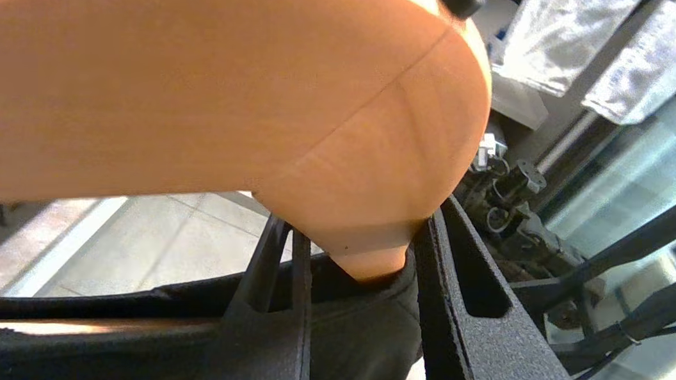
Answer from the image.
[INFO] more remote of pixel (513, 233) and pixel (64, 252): Pixel (64, 252).
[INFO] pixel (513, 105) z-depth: 1.56 m.
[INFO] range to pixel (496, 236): 0.65 m.
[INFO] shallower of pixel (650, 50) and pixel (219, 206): Pixel (650, 50).
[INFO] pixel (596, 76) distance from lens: 0.83 m.
